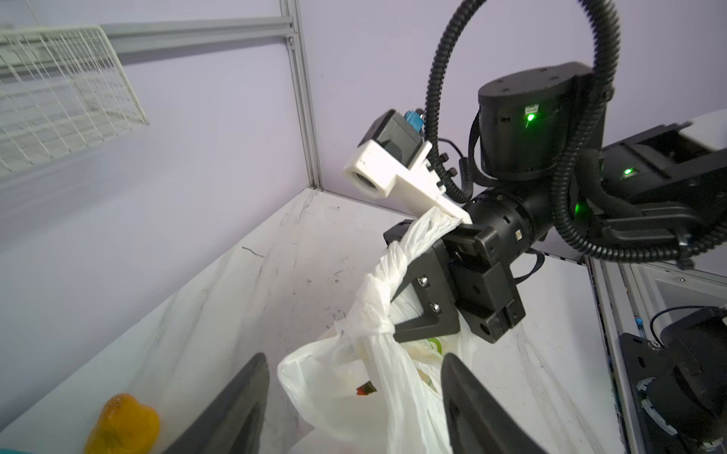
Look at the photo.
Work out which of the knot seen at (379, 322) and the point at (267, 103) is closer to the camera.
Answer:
knot seen at (379, 322)
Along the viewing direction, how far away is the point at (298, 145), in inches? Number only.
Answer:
29.2
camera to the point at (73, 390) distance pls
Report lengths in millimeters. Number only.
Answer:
370
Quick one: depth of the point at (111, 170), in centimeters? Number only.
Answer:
39.0
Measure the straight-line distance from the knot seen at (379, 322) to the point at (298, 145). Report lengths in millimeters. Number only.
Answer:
686
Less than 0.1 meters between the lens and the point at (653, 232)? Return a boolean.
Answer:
False
